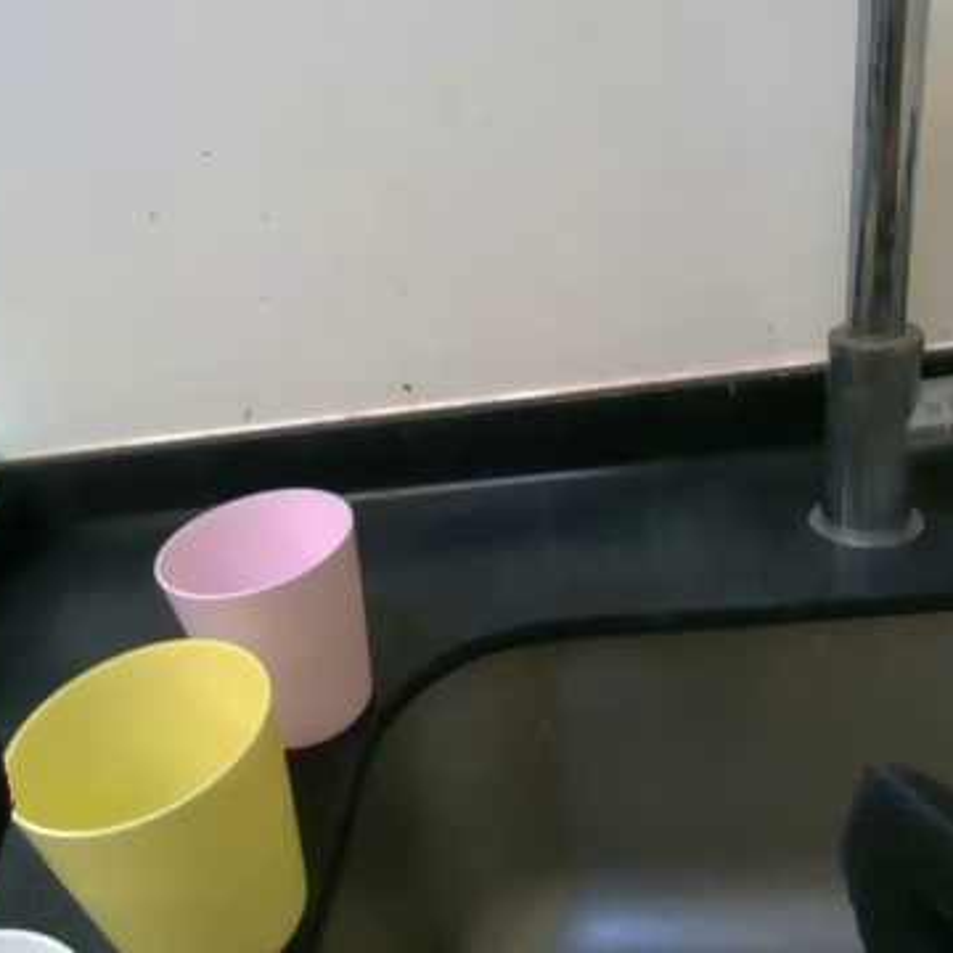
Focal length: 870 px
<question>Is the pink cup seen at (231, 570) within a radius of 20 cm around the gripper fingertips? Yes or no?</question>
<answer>No.</answer>
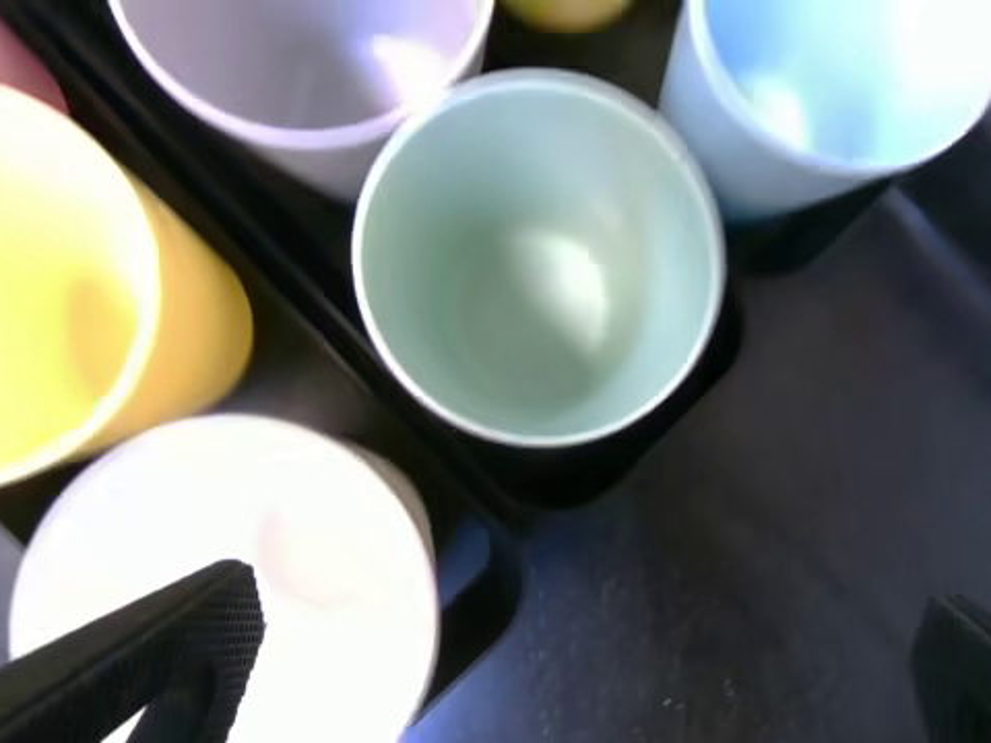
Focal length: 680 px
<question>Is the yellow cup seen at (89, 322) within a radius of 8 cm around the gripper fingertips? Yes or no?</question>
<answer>No.</answer>
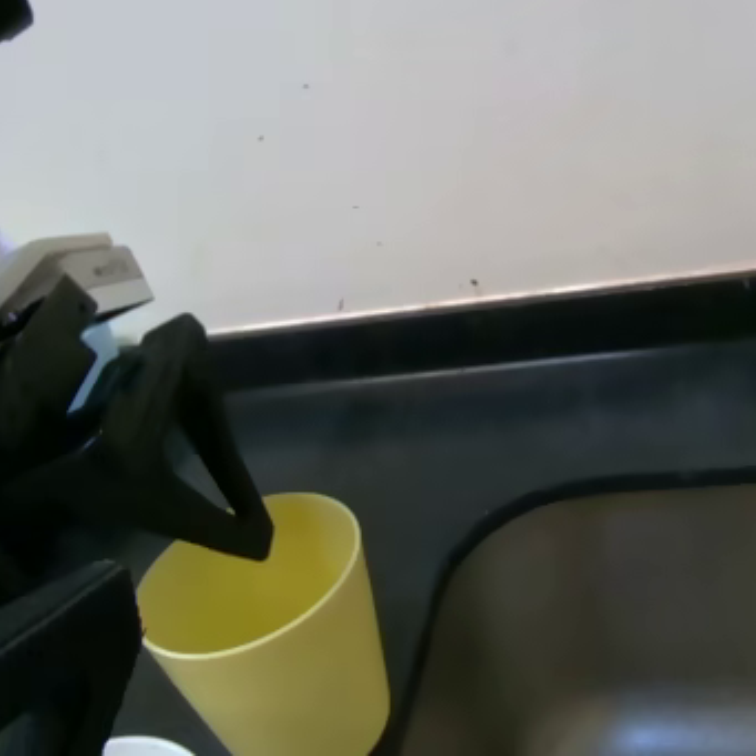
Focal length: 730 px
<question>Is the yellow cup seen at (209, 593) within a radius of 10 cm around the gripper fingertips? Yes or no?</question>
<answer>No.</answer>
